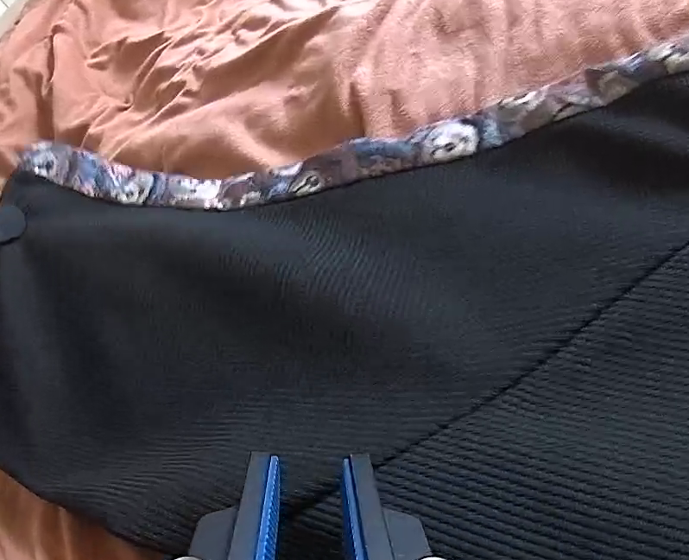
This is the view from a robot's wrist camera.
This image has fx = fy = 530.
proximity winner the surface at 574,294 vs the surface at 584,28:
The surface at 574,294.
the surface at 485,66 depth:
0.259 m.
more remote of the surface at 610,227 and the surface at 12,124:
The surface at 12,124.
